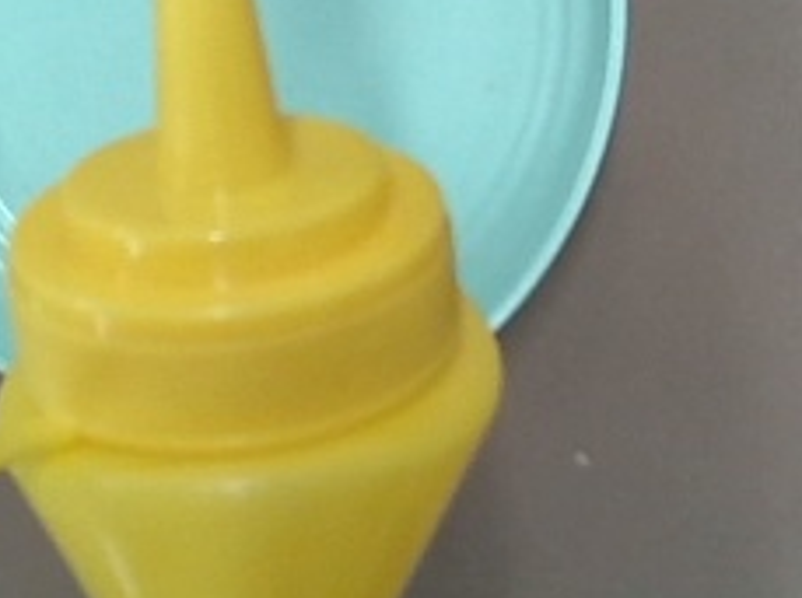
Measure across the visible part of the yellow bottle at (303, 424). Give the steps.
Real size ≈ 4.2 cm
Opposite edges: (42, 522), (495, 353)
Size in the image = √((495 − 42)² + (522 − 353)²) = 483 px
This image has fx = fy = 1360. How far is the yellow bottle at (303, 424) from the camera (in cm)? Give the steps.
Distance = focal length × real size / size in the image = 1360 × 4.2 / 483 = 11.8 cm
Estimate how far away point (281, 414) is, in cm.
11.1
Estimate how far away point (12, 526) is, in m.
0.373
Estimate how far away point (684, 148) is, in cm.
31.2
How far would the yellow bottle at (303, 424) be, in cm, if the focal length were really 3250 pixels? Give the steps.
Distance = focal length × real size / size in the image = 3250 × 4.2 / 483 = 28.3 cm
